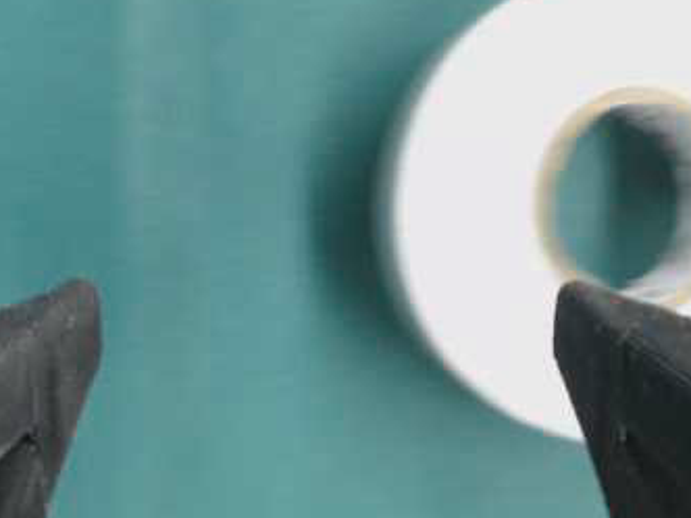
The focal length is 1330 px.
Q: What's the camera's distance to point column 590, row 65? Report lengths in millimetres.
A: Approx. 205 millimeters
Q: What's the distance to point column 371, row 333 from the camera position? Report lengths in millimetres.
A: Approx. 220 millimeters
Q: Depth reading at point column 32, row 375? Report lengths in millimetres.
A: Approx. 140 millimeters
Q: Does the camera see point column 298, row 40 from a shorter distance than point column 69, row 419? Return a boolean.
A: False
